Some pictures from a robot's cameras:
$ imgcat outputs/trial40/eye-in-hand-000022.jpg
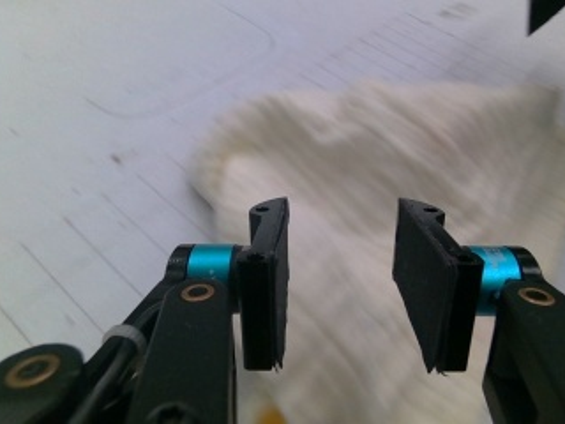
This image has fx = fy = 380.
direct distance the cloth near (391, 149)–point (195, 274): 15.2 cm
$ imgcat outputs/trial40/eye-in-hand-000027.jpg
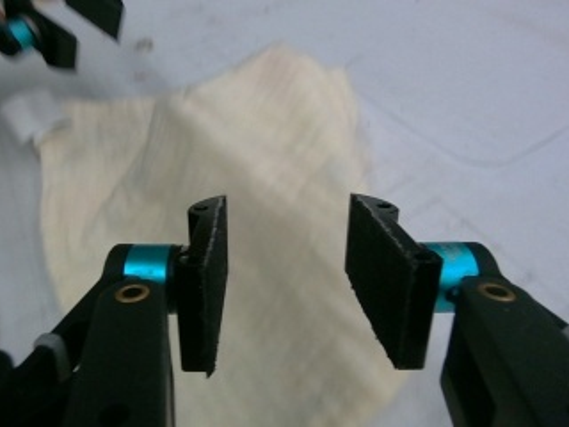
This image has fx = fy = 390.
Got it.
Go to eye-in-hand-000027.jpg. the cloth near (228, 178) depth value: 23.1 cm
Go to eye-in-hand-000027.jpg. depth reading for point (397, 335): 8.0 cm
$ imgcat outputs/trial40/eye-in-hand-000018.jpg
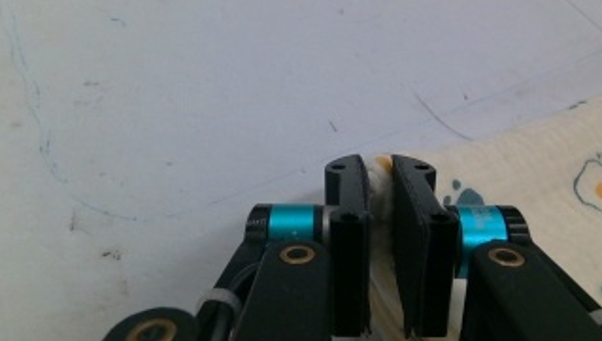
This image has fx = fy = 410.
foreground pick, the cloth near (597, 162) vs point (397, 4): the cloth near (597, 162)
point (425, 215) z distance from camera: 7.8 cm
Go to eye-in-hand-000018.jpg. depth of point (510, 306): 5.6 cm
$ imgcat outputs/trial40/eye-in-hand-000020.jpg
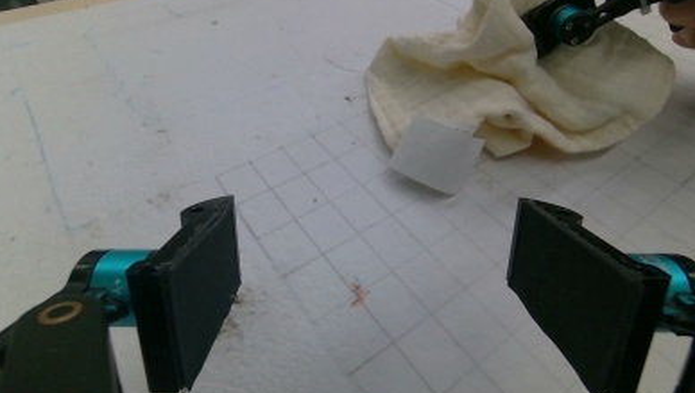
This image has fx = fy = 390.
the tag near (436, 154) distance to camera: 19.5 cm
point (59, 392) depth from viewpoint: 4.7 cm
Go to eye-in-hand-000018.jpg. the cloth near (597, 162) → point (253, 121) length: 12.1 cm
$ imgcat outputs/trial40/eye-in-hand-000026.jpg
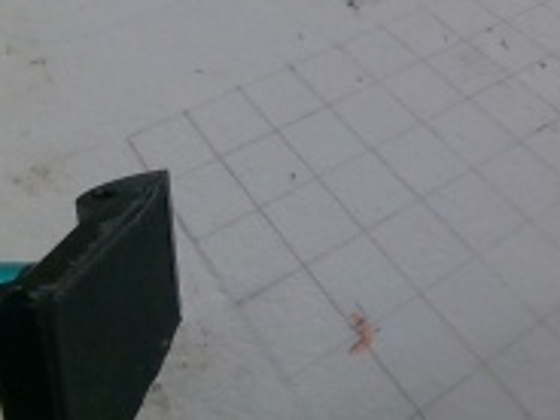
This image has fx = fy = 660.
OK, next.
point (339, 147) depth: 20.1 cm
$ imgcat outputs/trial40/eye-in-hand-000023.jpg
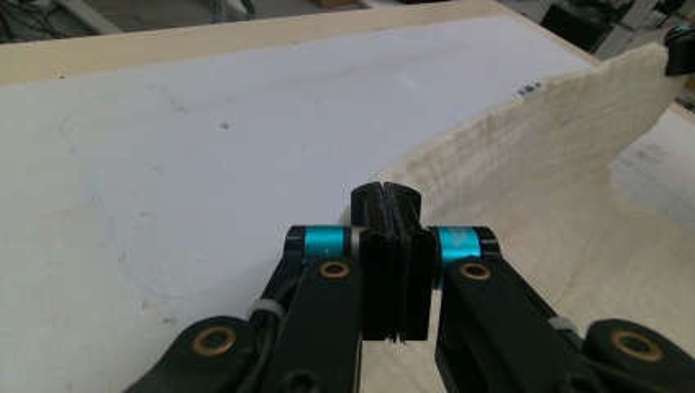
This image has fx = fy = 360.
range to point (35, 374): 14.2 cm
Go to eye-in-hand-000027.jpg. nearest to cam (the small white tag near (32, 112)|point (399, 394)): point (399, 394)
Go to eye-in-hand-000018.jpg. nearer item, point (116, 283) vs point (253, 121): point (116, 283)
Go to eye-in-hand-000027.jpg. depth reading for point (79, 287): 19.5 cm
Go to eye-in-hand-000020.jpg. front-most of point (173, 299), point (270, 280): point (173, 299)
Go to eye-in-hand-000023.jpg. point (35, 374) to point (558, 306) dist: 26.6 cm
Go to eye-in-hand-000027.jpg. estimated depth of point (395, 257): 8.1 cm
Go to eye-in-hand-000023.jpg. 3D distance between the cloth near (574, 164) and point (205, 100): 28.1 cm
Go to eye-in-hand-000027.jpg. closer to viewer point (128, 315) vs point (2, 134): point (128, 315)
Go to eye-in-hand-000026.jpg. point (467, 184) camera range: 18.9 cm
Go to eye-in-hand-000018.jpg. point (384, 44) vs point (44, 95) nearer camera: point (44, 95)
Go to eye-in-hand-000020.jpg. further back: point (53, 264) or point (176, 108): point (176, 108)
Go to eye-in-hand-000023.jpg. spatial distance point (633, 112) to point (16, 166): 39.0 cm
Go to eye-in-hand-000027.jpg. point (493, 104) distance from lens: 27.5 cm
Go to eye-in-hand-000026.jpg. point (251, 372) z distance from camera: 15.8 cm
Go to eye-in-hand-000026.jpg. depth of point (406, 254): 17.5 cm
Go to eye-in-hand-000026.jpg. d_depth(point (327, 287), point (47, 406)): 9.9 cm
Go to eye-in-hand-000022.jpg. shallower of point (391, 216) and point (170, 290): point (170, 290)
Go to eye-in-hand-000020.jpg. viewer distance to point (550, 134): 21.0 cm
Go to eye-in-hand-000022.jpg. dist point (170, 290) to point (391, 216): 15.1 cm
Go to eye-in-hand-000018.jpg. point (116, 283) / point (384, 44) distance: 14.4 cm
